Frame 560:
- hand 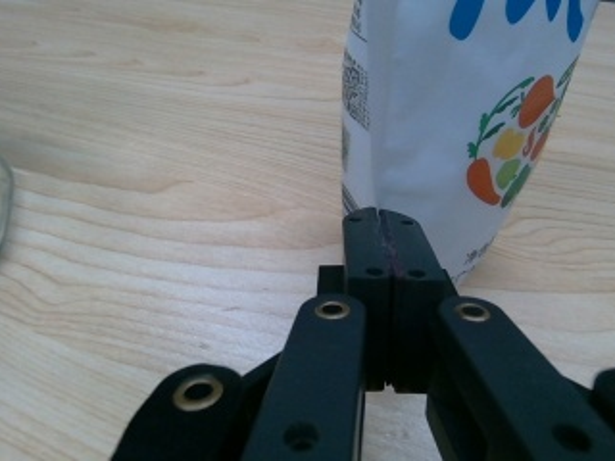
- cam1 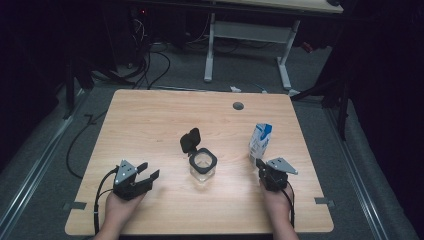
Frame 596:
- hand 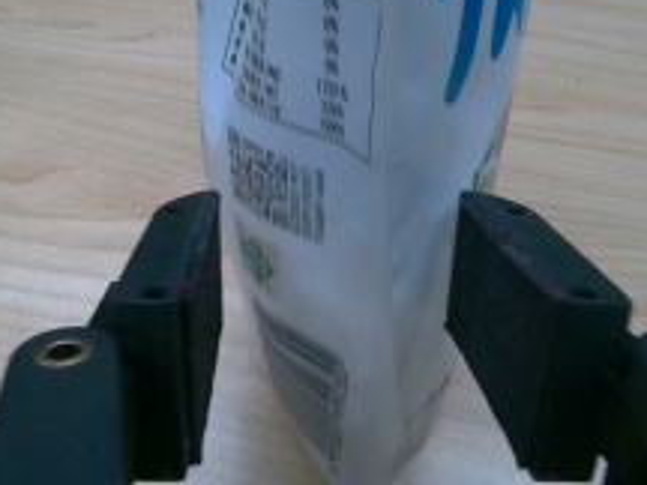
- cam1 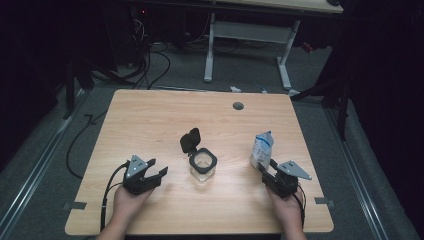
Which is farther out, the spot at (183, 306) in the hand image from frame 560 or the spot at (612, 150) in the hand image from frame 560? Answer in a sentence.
From the camera's viewpoint, the farther of the spot at (183, 306) in the hand image from frame 560 and the spot at (612, 150) in the hand image from frame 560 is the spot at (612, 150) in the hand image from frame 560.

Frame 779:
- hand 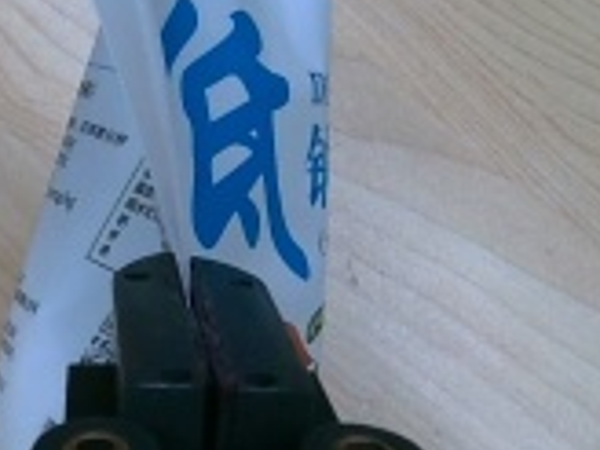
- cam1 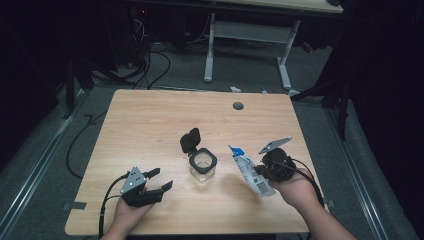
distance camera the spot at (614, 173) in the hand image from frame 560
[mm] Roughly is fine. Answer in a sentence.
As far as I can tell, the spot at (614, 173) in the hand image from frame 560 is 189 millimetres from the camera.

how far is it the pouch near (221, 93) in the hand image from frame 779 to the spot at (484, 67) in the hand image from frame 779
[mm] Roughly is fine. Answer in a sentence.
Taking depth into account, the pouch near (221, 93) in the hand image from frame 779 and the spot at (484, 67) in the hand image from frame 779 are 158 millimetres apart.

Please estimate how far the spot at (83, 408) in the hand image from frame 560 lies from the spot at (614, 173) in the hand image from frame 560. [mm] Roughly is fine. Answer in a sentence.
The spot at (83, 408) in the hand image from frame 560 and the spot at (614, 173) in the hand image from frame 560 sit about 237 millimetres from each other.

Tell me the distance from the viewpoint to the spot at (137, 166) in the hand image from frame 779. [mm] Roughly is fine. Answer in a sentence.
In camera coordinates, the spot at (137, 166) in the hand image from frame 779 has a depth of 111 millimetres.

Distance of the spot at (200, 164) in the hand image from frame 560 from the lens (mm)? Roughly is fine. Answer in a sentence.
The spot at (200, 164) in the hand image from frame 560 lies at roughly 208 millimetres from the camera.

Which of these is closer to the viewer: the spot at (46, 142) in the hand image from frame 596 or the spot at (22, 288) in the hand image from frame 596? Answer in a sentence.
Measured from the camera, the closer of the spot at (46, 142) in the hand image from frame 596 and the spot at (22, 288) in the hand image from frame 596 is the spot at (22, 288) in the hand image from frame 596.

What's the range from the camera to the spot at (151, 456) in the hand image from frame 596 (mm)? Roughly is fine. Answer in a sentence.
Looking through the camera, the spot at (151, 456) in the hand image from frame 596 is about 77 millimetres away.

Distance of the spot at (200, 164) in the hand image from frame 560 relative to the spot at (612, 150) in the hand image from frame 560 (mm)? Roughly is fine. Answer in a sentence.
Measured point to point, the spot at (612, 150) in the hand image from frame 560 and the spot at (200, 164) in the hand image from frame 560 are 209 millimetres apart.

